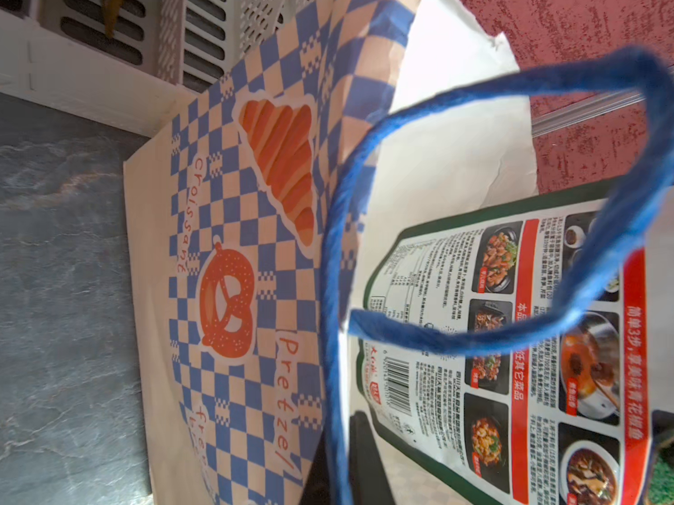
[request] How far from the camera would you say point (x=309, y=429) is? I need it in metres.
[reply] 0.106
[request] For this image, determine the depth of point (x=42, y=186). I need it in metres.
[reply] 0.245
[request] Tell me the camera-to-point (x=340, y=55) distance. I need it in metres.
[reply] 0.082
